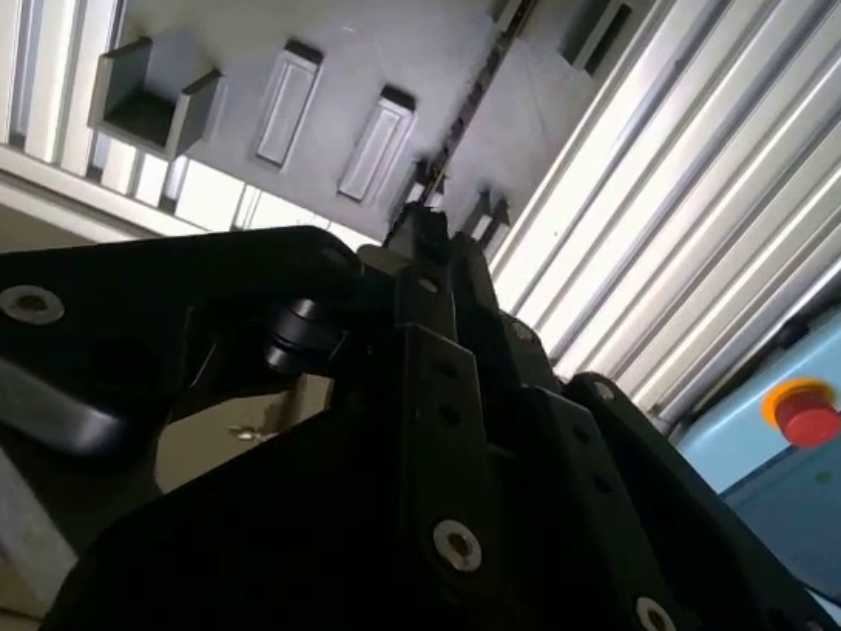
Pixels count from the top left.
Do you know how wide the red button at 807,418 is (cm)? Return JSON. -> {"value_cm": 2.8}
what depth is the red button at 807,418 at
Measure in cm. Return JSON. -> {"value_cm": 31.4}
